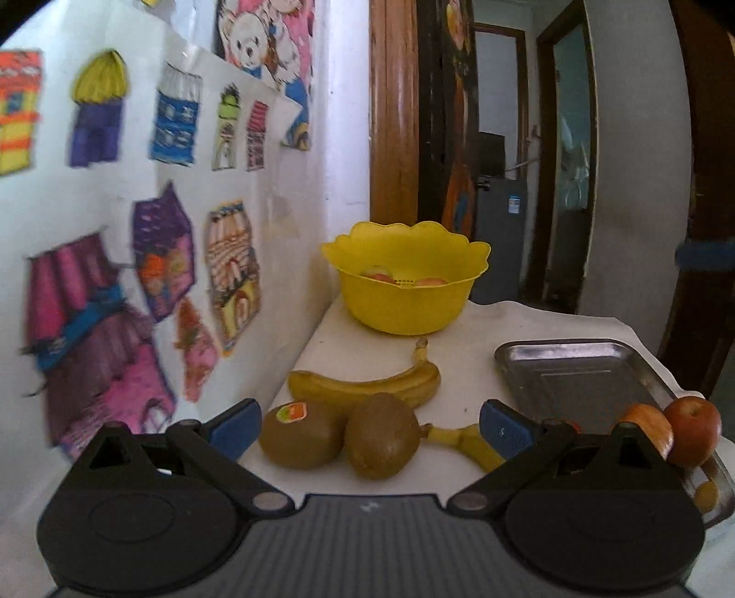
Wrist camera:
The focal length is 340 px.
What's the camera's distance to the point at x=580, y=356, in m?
About 0.356 metres.

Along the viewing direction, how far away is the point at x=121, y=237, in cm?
Approximately 12.1 centimetres.

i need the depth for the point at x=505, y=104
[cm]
Depth: 195.9 centimetres.

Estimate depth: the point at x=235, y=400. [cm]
Approximately 22.9 centimetres.

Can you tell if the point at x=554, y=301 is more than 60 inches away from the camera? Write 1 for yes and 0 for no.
1

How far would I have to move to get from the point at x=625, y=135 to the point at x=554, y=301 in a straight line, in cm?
Somewhere around 143.3 centimetres.

